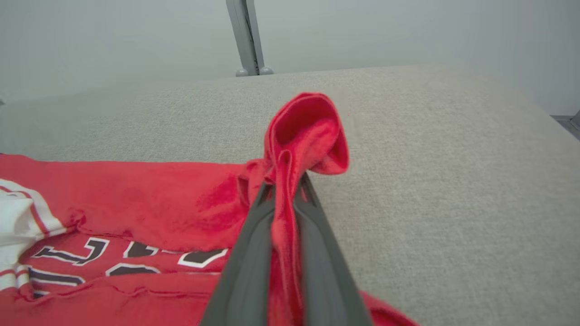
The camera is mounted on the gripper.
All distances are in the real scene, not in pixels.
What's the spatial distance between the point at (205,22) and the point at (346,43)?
~14.2 inches.
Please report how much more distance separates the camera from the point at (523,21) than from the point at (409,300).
~13.7 inches.
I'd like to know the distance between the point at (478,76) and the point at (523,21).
~15.9 inches.
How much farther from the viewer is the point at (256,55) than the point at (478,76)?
~12.7 inches.
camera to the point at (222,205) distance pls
~6.6 inches.
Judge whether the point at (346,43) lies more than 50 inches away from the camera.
No.
